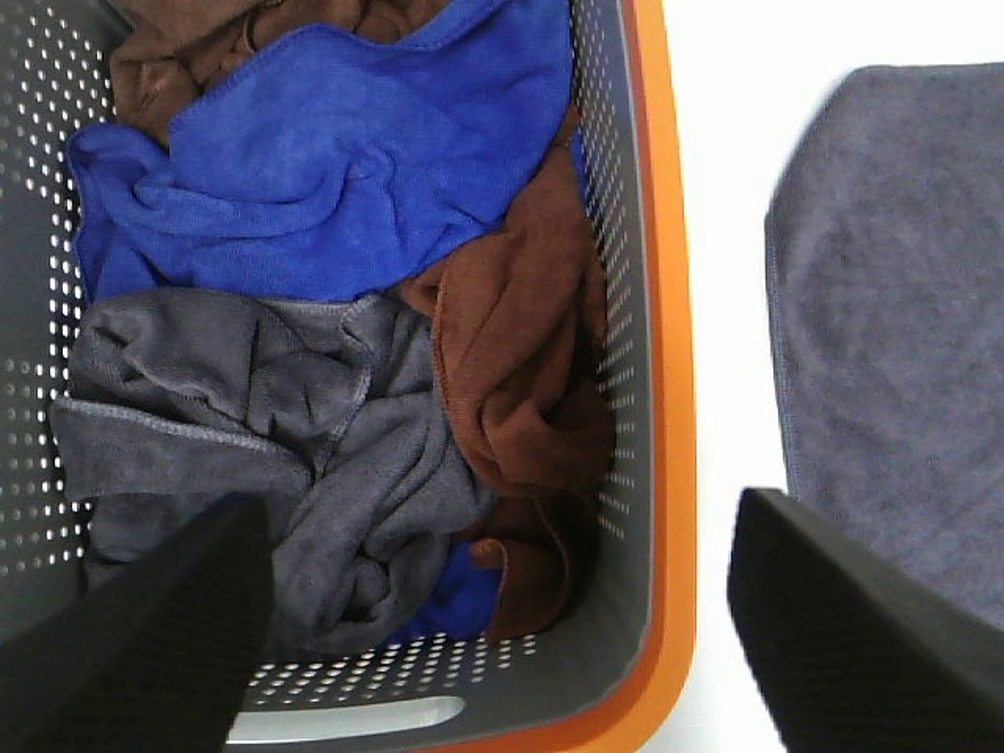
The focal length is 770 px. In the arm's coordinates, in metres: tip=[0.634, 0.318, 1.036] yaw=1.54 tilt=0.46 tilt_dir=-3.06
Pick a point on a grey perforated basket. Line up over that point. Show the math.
Grey perforated basket: at (433, 691)
Where the gripper would land: (515, 467)
Offset right in the image ≈ -0.029 m
Offset up in the image ≈ -0.082 m
Image right, in the arm's axes = (cos(yaw), sin(yaw)) = (cos(1.54), sin(1.54)) = (0.031, 1.000)
Image up, in the arm's axes = (-sin(yaw), cos(yaw)) = (-1.000, 0.031)
Move = offset right × image right + offset up × image up = -0.029 × (0.031, 1.000) + (-0.082) × (-1.000, 0.031) = (0.081, -0.032) m
Target = tip + move = (0.634, 0.318) + (0.081, -0.032) = (0.715, 0.286) m
Distance to move = √(0.081² + (-0.032)²) = 0.087 m
Lined up before moving (within 0.02 m)? 0.087 ≥ 0.02, so no
